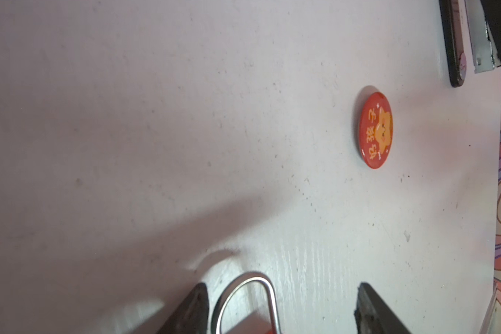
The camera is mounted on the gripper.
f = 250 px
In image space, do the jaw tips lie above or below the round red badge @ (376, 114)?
Below.
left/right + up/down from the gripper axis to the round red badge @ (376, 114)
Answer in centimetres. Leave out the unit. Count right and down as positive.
6.6, -3.9
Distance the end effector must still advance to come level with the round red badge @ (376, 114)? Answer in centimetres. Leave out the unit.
9.9
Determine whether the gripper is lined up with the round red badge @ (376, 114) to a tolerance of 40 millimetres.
No.
